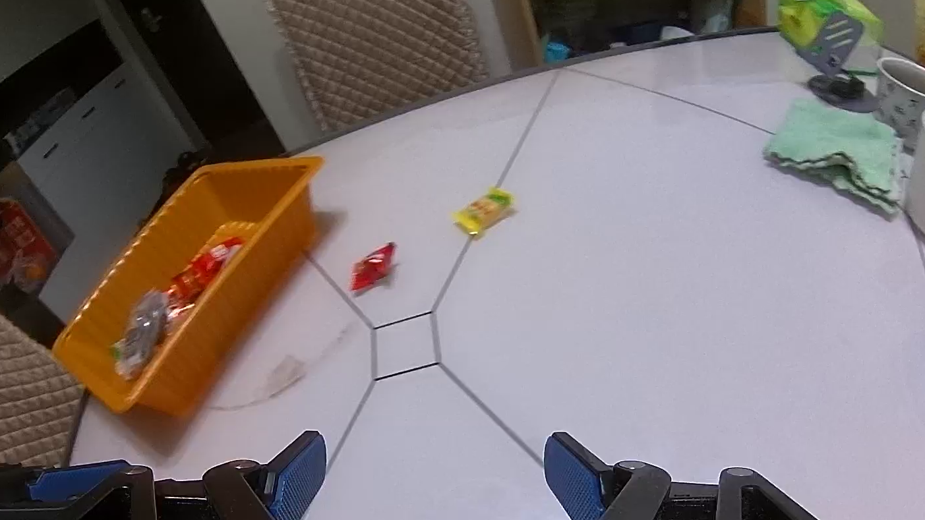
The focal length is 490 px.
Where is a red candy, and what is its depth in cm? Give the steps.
Location: (376, 267)
Edges: (350, 284), (392, 255)
Size in pixels = sqrt((392 - 350)^2 + (284 - 255)^2) = 51 px
Real size: about 4.1 cm
Depth = focal length * real size / size in pixels = 490 * 4.1 / 51 = 39.4 cm
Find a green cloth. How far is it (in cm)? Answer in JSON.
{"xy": [823, 130], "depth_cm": 30.1}
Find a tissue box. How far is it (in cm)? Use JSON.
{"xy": [800, 20], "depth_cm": 39.0}
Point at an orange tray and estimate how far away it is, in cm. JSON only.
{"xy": [258, 201], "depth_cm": 47.9}
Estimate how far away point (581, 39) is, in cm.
109.3
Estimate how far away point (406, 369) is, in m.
0.321
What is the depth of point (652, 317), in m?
0.285
